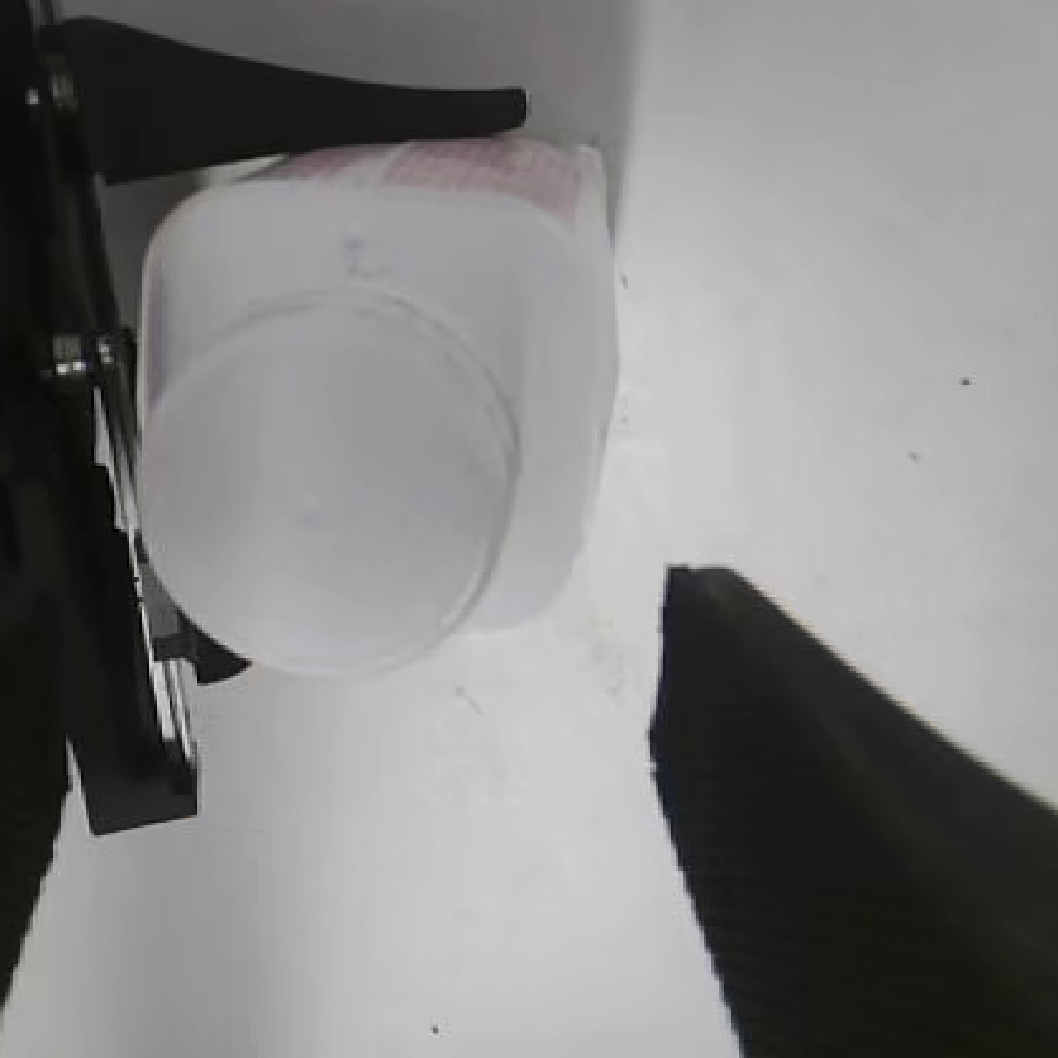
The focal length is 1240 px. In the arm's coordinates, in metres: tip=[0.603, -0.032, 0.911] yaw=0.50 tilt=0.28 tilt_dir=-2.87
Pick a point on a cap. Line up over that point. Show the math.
Cap: pixel (332, 477)
Where the gripper would land: (375, 637)
Gap right in the image ≈ -0.004 m
Gap up in the image ≈ 0.017 m
Image right, in the arm's axes = (cos(yaw), sin(yaw)) = (cos(0.50), sin(0.50)) = (0.878, 0.479)
Image up, in the arm's axes = (-sin(yaw), cos(yaw)) = (-0.479, 0.878)
Move = gap right * image right + gap up * image up = -0.004 * (0.878, 0.479) + 0.017 * (-0.479, 0.878) = (-0.012, 0.013) m
Target = tip + move = (0.603, -0.032) + (-0.012, 0.013) = (0.591, -0.019) m
Distance to move = sqrt((-0.012)^2 + 0.013^2) = 0.018 m
Lined up before moving (within 0.02 m)? 0.018 < 0.02, so yes
